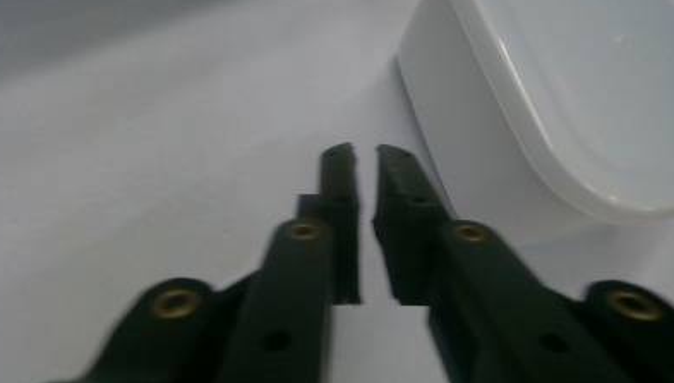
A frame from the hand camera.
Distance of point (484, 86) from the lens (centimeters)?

12.7 cm

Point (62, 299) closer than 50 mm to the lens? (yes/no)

no

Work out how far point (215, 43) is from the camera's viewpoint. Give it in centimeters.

16.4 cm

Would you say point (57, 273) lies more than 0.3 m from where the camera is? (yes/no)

no

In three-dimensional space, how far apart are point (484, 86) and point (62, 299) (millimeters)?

152 mm

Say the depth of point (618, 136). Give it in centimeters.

11.4 cm

